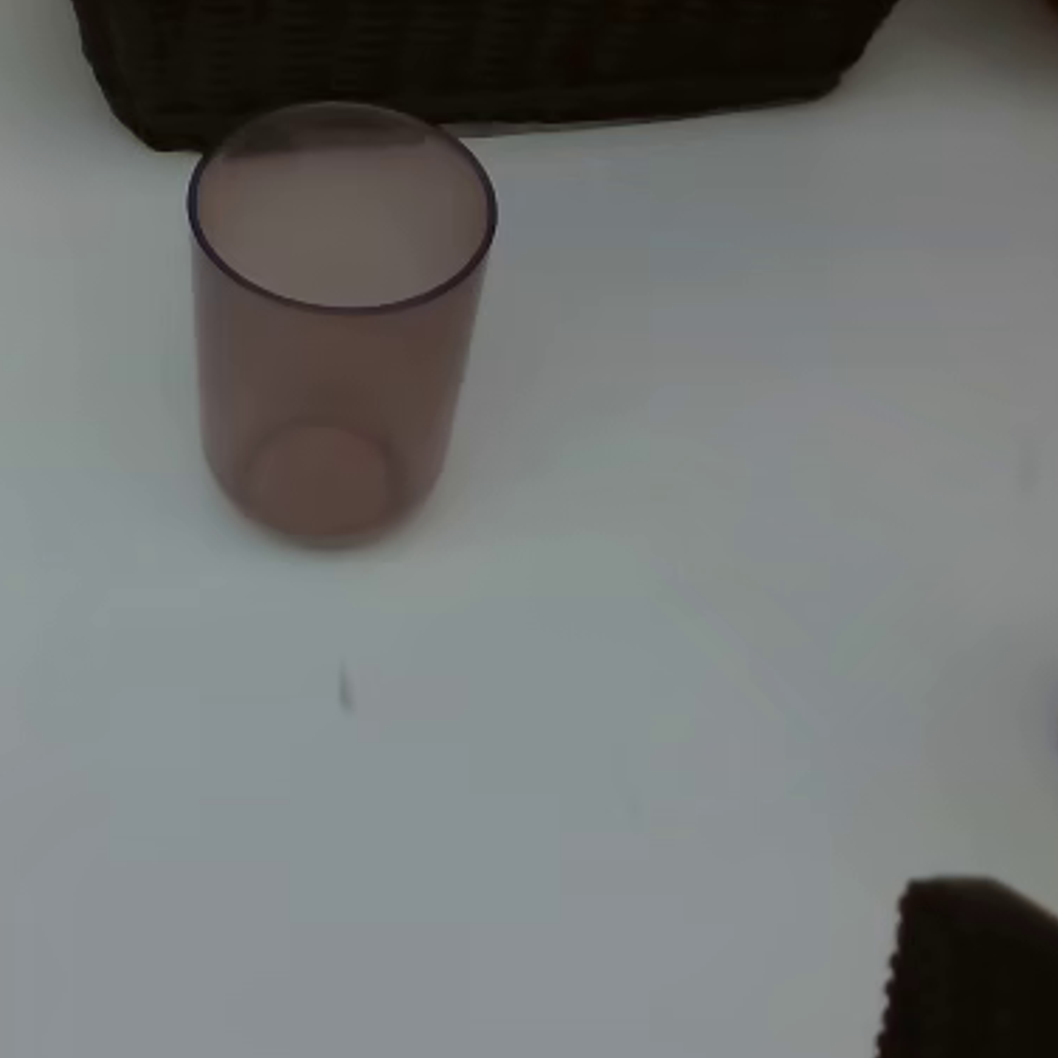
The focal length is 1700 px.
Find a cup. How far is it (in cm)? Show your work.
Location: (341, 220)
Endpoints: (343, 105), (343, 541)
Span in pixels = 541 - 105 = 436 px
True span ≈ 10.5 cm
Depth = focal length * true span / span in pixels = 1700 * 10.5 / 436 = 40.9 cm
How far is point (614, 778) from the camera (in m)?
0.398
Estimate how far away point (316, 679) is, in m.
0.411
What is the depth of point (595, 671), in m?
0.416
